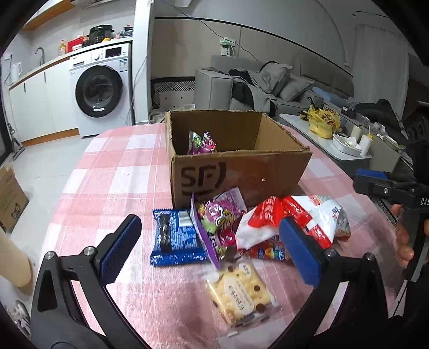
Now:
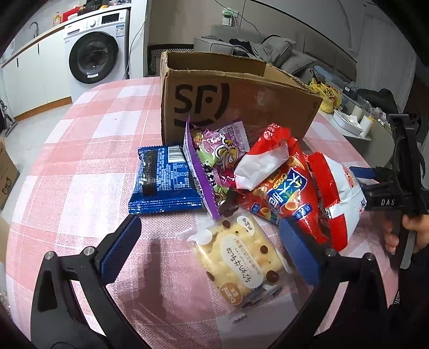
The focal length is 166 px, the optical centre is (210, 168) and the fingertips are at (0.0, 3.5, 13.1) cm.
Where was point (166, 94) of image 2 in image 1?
[174, 174]
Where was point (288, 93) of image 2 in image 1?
[279, 157]
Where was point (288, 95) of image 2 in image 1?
[279, 159]
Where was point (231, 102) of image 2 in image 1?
[228, 175]
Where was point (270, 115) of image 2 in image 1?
[264, 177]
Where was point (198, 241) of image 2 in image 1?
[209, 279]
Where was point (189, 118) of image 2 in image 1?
[194, 193]
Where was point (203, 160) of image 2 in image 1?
[206, 228]
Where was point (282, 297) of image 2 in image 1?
[269, 322]
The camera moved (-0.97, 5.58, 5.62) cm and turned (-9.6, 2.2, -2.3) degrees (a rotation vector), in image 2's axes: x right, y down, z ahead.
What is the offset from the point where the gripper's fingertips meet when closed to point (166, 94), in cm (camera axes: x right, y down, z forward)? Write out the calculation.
Match in image 1: (174, 174)
Lens distortion: too large to triangulate
Estimated depth: about 18.5 cm
Right of the camera: about -5.4 cm
Down from the camera: about -9.1 cm
From the fingertips = (right, down, depth) - fingertips = (-5.4, -9.1, 18.5) - (0.0, 3.5, 13.1) = (-5.4, -12.6, 5.4) cm
Between the fingers? no
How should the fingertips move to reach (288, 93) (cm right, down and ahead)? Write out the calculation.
Match in image 1: (279, 157)
Lens distortion: too large to triangulate
Estimated depth: about 21.6 cm
Right of the camera: about 11.9 cm
Down from the camera: about -11.6 cm
From the fingertips = (right, down, depth) - fingertips = (11.9, -11.6, 21.6) - (0.0, 3.5, 13.1) = (11.9, -15.1, 8.5) cm
Between the fingers? no
